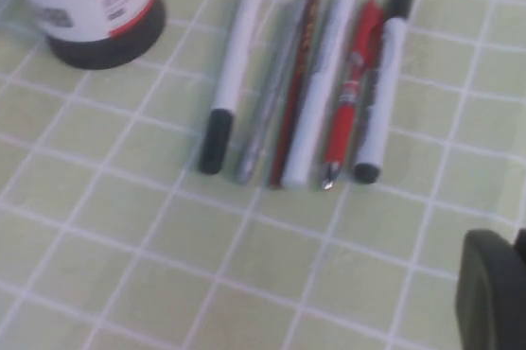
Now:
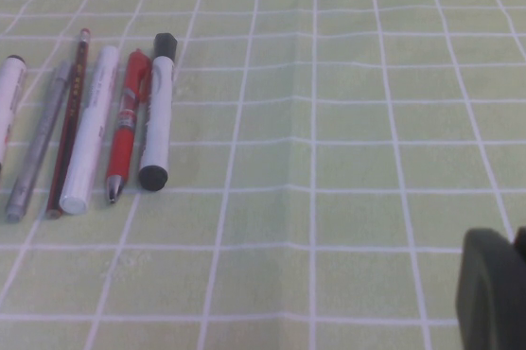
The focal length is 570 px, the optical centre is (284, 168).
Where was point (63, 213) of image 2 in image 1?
[283, 189]
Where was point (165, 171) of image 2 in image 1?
[378, 169]
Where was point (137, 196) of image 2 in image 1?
[349, 184]
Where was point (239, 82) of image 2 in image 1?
[469, 63]
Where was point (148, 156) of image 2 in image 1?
[365, 150]
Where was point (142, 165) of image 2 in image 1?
[359, 158]
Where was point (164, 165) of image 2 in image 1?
[379, 162]
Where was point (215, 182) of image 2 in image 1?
[422, 189]
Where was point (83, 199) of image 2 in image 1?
[302, 181]
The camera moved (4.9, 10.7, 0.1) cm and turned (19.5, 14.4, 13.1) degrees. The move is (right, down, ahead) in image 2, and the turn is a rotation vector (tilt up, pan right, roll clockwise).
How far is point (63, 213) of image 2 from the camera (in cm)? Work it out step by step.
In image 1: (283, 189)
Lens distortion: small
Without the rotation = (283, 189) rotated by (-19.5, -14.4, -13.1) degrees = (160, 415)
Parallax in y = 415 - 213 = 202 px
Pixels from centre = 415 - 168 = 247 px
Depth = (focal length * move down - pixels from centre * move ahead) / parallax = (570 * 10.7 - 247 * 0.1) / 202 = (6099 - 24.7) / 202 = 6074.3 / 202 = 30.1 cm
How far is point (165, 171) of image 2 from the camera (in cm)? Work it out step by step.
In image 1: (378, 169)
Lens distortion: small
Without the rotation = (378, 169) rotated by (-19.5, -14.4, -13.1) degrees = (256, 363)
Parallax in y = 363 - 171 = 192 px
Pixels from centre = 363 - 168 = 195 px
Depth = (focal length * move down - pixels from centre * move ahead) / parallax = (570 * 10.7 - 195 * 0.1) / 192 = (6099 - 19.5) / 192 = 6079.5 / 192 = 31.7 cm
